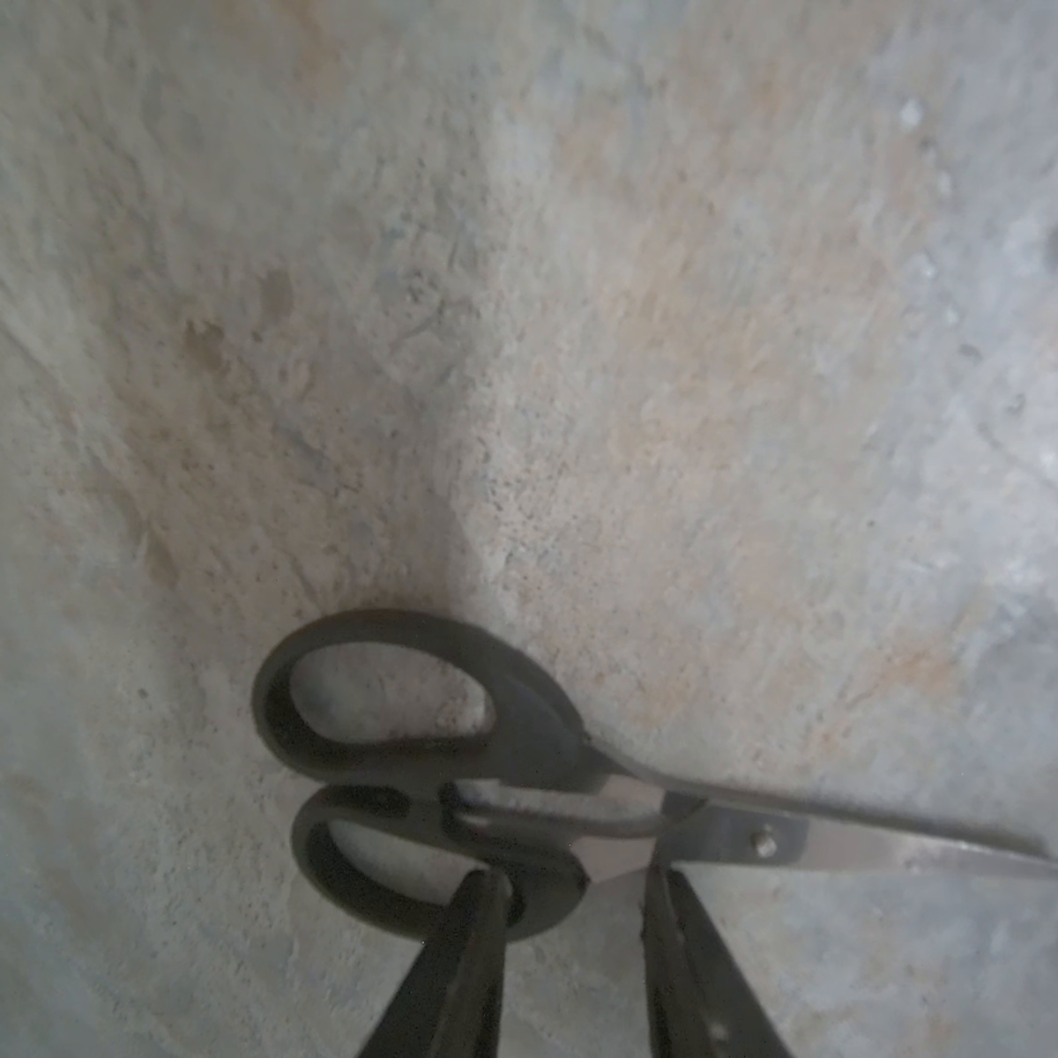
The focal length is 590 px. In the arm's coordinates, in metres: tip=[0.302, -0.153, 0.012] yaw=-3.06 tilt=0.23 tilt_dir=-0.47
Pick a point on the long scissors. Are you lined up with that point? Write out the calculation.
Long scissors: at (401, 784)
Going straight down, the gripper lands at: (585, 885)
Error right in the image ≈ -0.029 m
Error up in the image ≈ 0.016 m
Image right, in the arm's axes = (cos(yaw), sin(yaw)) = (cos(-3.06), sin(-3.06)) = (-0.997, -0.082)
Image up, in the arm's axes = (-sin(yaw), cos(yaw)) = (0.082, -0.997)
Move = error right * image right + error up * image up = -0.029 * (-0.997, -0.082) + 0.016 * (0.082, -0.997) = (0.030, -0.014) m
Goal = tip + move = (0.302, -0.153) + (0.030, -0.014) = (0.332, -0.167) m
Length of the move = sqrt(0.030^2 + (-0.014)^2) = 0.033 m
Lined up (within 0.02 m)? 0.033 >= 0.02, so no
